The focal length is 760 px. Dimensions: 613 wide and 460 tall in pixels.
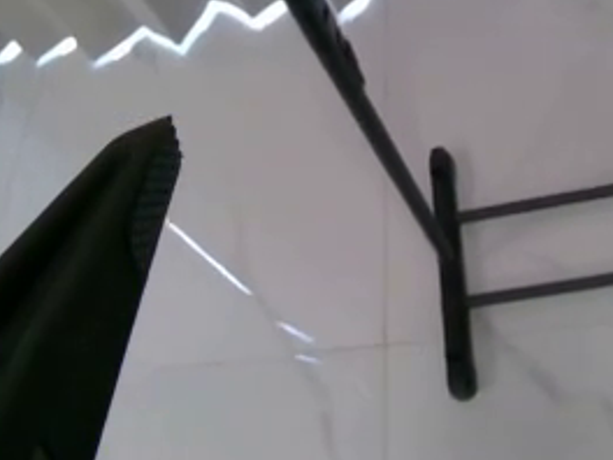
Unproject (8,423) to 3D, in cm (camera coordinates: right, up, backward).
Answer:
(-5.4, -3.5, -15.0)

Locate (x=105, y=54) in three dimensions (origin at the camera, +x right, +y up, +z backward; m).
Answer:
(-0.412, 0.367, -1.606)

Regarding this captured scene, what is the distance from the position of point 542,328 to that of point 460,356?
12.3 centimetres

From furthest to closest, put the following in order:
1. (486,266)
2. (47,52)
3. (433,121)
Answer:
(47,52) > (433,121) > (486,266)

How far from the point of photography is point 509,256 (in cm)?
111.3

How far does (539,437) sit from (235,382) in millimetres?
463

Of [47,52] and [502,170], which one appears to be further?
[47,52]

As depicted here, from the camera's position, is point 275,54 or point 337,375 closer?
point 337,375

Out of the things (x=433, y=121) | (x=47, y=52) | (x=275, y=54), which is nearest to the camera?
(x=433, y=121)

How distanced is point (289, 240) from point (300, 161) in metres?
0.150

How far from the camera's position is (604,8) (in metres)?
1.226

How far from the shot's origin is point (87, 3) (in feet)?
4.968

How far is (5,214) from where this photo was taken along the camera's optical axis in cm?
151.6

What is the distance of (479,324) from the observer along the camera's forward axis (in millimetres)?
1088

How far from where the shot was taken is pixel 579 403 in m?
0.990

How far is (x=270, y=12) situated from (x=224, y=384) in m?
0.723

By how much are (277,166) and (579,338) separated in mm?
593

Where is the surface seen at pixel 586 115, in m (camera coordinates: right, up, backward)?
(0.452, 0.184, -1.161)

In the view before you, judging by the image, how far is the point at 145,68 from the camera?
155.3 centimetres

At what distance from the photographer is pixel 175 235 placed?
4.411 feet

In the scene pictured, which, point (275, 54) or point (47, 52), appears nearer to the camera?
point (275, 54)

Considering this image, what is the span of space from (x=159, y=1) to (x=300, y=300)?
679 millimetres

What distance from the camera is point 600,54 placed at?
119.5cm
